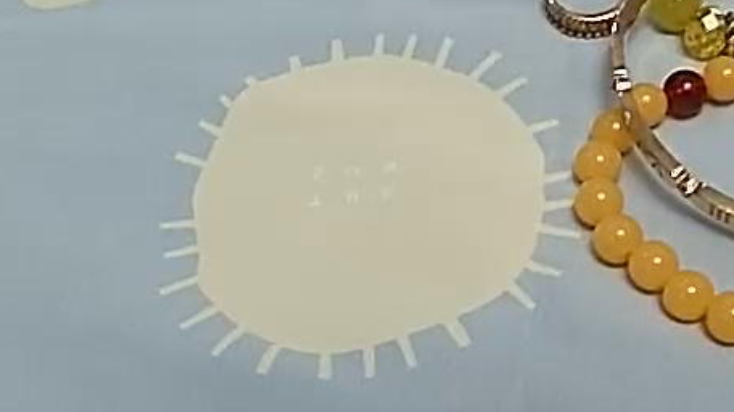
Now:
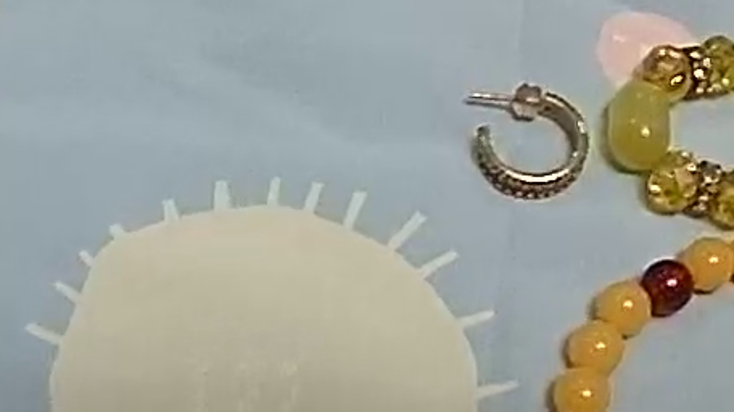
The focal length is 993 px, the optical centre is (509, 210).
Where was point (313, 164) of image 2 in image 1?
[410, 23]
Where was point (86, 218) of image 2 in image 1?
[225, 77]
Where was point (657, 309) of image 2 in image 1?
[673, 110]
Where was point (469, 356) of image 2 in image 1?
[537, 153]
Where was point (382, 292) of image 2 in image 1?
[466, 110]
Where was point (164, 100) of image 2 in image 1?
out of view
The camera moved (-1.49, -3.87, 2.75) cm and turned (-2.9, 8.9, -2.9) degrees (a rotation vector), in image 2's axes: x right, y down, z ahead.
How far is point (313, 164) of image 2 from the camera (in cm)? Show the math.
In image 1: (410, 23)
Lens distortion: small
Corrected for the turn = (410, 23) rotated by (2.9, -8.9, 2.9) degrees = (260, -45)
Disparity in y = -45 - 164 = -209 px
Pixels from centre = -45 - 210 = -255 px
Depth = (focal length × move down - pixels from centre × move ahead) / disparity = (993 × (-3.87) - (-255) × 2.75) / (-209) = (-3842.91 - (-701.25)) / (-209) = -3141.66 / (-209) = 15.0 cm
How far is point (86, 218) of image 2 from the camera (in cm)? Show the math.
In image 1: (225, 77)
Lens distortion: too large to triangulate
Estimated depth ≈ 14.2 cm
